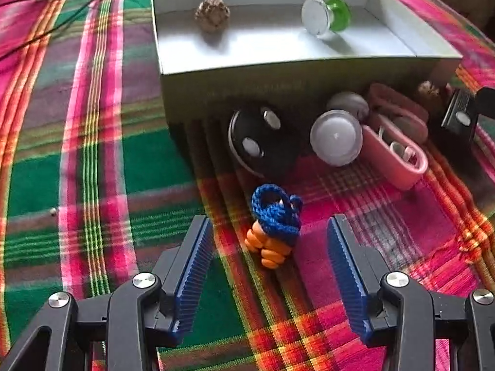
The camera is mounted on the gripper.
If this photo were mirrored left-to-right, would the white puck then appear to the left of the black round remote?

yes

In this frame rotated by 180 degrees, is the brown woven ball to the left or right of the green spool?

right

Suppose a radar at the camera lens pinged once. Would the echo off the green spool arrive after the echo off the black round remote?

yes

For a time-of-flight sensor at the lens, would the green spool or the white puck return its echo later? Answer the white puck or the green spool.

the green spool

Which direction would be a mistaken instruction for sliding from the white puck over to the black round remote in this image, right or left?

right

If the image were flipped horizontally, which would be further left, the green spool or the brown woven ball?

the green spool

